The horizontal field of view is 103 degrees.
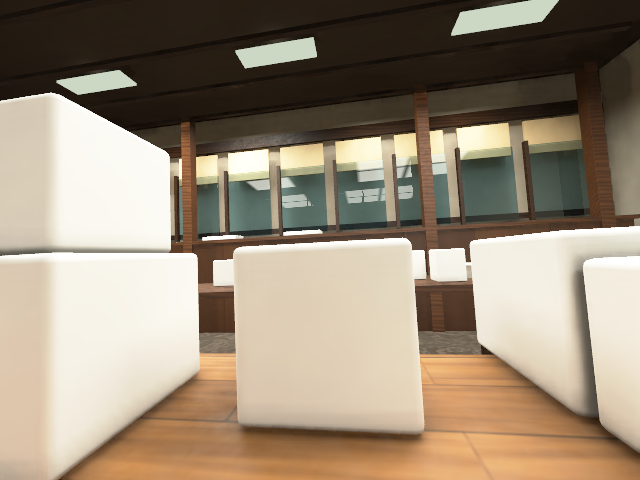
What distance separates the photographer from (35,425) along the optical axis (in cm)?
27.8

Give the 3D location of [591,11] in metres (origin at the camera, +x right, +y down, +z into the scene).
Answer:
(2.967, -2.497, 2.777)

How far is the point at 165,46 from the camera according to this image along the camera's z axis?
9.699 feet

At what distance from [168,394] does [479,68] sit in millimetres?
4829

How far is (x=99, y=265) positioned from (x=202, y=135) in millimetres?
4992

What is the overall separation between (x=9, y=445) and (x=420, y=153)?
3.935 metres

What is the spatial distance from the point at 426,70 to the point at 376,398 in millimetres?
4374

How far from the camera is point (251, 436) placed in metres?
0.346

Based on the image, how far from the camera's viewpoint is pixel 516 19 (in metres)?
2.638

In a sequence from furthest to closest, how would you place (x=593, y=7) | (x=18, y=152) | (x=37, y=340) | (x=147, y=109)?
1. (x=147, y=109)
2. (x=593, y=7)
3. (x=18, y=152)
4. (x=37, y=340)

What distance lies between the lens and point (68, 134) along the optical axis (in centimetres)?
35.1

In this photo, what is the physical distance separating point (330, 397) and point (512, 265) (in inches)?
15.86

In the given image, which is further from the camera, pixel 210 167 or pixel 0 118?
pixel 210 167

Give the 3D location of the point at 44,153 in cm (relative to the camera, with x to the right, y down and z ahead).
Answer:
(-36.0, -11.3, 33.2)

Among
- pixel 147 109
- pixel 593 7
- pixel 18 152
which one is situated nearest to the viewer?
pixel 18 152

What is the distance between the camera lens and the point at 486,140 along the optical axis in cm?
368.9

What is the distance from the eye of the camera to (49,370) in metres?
0.284

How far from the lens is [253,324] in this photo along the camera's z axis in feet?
1.192

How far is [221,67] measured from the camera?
3.321 meters

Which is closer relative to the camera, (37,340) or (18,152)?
(37,340)

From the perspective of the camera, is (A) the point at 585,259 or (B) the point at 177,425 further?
(B) the point at 177,425

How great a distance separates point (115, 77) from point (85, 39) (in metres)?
0.410

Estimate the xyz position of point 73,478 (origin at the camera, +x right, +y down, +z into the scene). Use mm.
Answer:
(-283, 274, 292)
